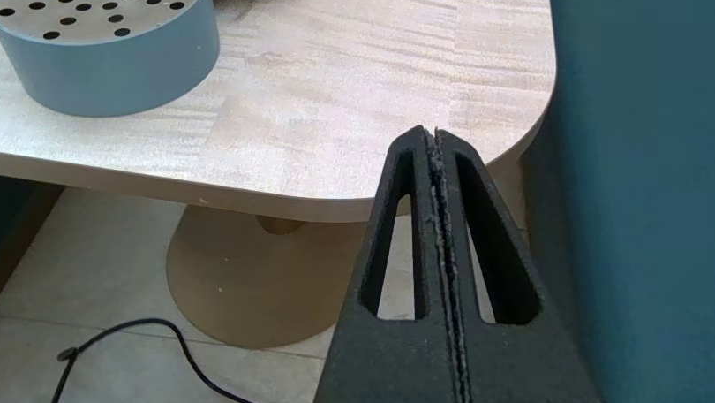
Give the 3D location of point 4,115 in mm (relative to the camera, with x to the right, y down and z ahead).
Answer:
(-194, -48, 315)

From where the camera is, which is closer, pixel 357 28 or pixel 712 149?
pixel 357 28

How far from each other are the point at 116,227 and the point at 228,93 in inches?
37.16

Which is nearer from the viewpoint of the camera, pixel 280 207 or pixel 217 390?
pixel 280 207

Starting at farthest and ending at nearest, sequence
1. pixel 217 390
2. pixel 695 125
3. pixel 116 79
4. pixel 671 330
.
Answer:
pixel 217 390 → pixel 695 125 → pixel 671 330 → pixel 116 79

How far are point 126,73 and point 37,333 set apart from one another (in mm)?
911

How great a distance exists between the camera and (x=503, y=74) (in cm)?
34.3

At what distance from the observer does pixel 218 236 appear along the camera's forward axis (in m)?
1.16

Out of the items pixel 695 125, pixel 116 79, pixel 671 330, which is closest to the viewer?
pixel 116 79

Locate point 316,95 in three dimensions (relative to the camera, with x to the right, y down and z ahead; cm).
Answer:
(-2.4, -6.2, 32.6)

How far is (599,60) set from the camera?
79.1 centimetres

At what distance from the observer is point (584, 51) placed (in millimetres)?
805

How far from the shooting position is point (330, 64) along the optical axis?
1.127 feet

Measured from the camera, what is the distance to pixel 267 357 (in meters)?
1.02

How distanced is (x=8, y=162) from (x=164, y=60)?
97mm

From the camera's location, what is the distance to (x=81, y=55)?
0.938 feet

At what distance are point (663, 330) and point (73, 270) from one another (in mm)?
1011

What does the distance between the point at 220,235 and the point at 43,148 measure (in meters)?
0.87

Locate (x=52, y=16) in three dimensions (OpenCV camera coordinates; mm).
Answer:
(-161, -98, 298)

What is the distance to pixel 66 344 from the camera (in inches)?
40.35

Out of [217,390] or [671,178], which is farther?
[217,390]

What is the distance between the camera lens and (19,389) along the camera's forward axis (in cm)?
97.8

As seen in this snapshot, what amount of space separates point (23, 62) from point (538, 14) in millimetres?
317
